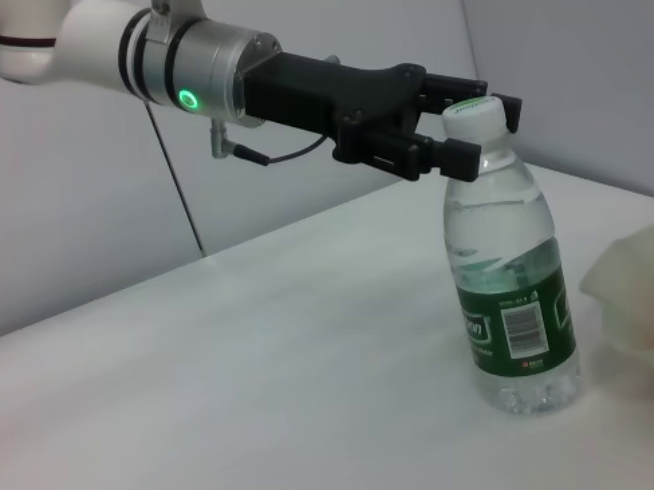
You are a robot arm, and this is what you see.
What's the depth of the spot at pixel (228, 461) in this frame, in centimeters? about 50.8 centimeters
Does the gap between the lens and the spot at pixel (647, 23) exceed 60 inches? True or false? false
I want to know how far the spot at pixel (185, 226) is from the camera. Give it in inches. about 34.8 inches
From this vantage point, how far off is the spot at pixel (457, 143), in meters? about 0.401 meters
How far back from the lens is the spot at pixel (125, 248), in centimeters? about 86.8 centimeters
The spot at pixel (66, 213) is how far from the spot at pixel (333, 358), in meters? about 0.380 meters
